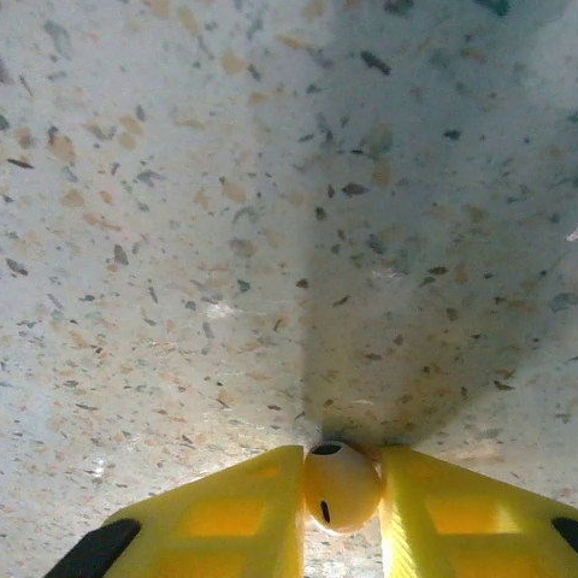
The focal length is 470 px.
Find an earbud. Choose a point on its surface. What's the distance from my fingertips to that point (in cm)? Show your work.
Where the fingertips would meet: pixel (342, 469), depth ≈ 9.3 cm
Earbud: pixel (340, 487), depth ≈ 8.4 cm
Forward = object depth - fingertip depth = 8.4 - 9.3 = -0.9 cm
Right of the fingertips ≈ -0.1 cm
Down from the fingertips ≈ 0.0 cm
Straight-line distance = sqrt(forward^2 + right^2 + down^2) = sqrt((-0.9)^2 + (-0.1)^2 + 0.0^2) = 0.9 cm
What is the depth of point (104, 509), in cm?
12.5
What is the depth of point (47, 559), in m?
0.15
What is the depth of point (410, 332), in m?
0.07
